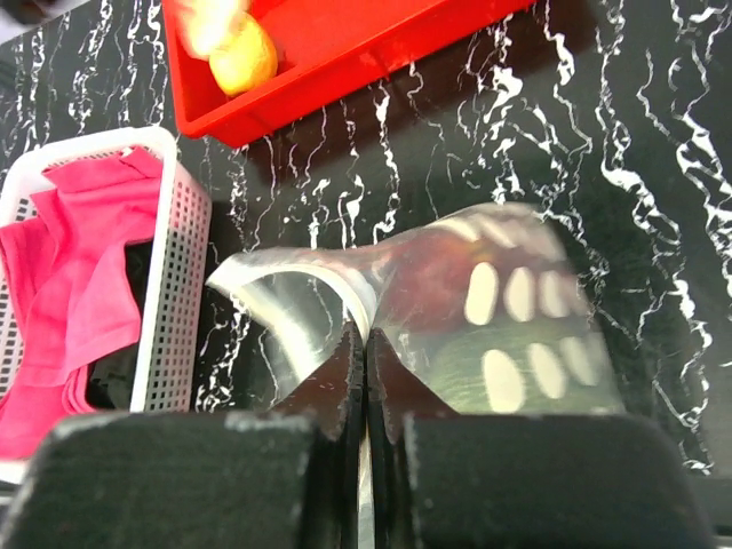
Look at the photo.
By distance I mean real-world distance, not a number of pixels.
How far is pixel column 443, row 167 to pixel column 686, row 167?
19.9 cm
Which one is closer up, pixel column 13, row 320 or pixel column 686, row 167?
pixel column 686, row 167
How do pixel column 110, row 52 and pixel column 423, row 42 compare, which is closer to the camera?
pixel column 423, row 42
Could you estimate how far pixel column 455, row 180 is from the camera?
42.4 cm
Could you estimate how far pixel column 443, row 167 is from the camera?
43.1 cm
need distance pixel column 455, row 180 to pixel column 423, row 42
13.9 cm
Give the depth of pixel column 378, row 29 relative to the camera.
39.7 cm
